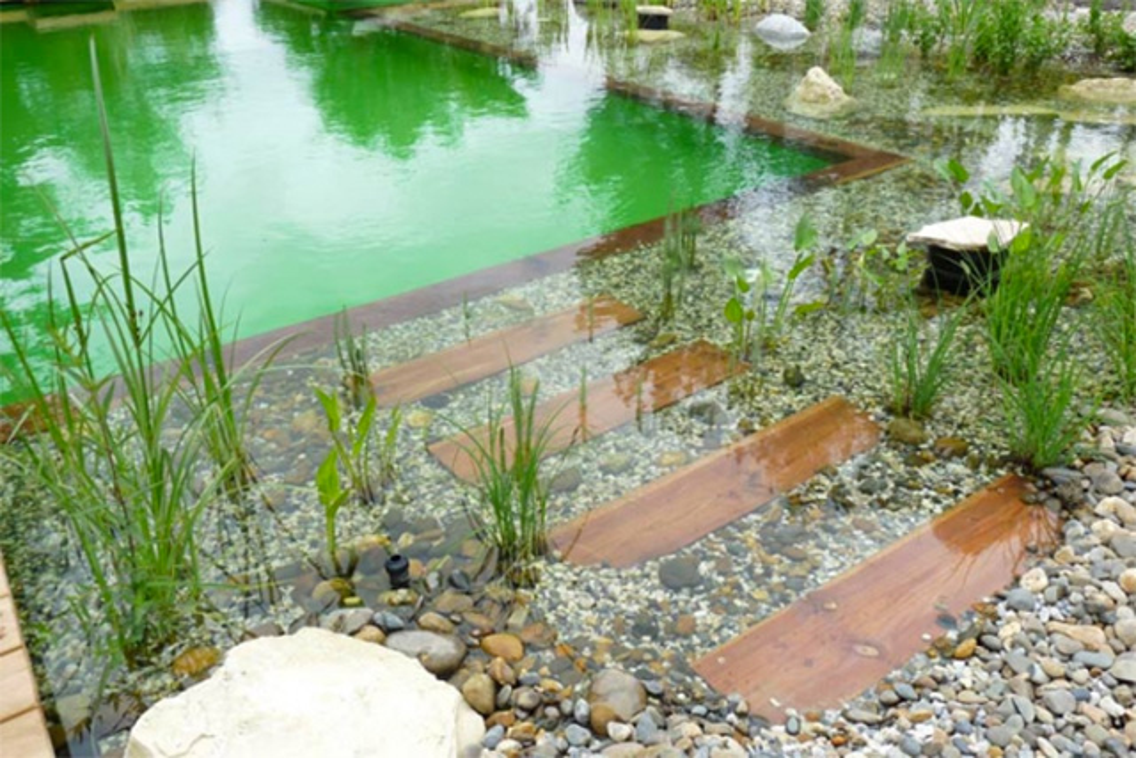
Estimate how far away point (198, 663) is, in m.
2.081
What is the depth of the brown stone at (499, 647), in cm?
212.1
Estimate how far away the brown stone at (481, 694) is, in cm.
199.0
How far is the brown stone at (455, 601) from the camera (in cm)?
225.1
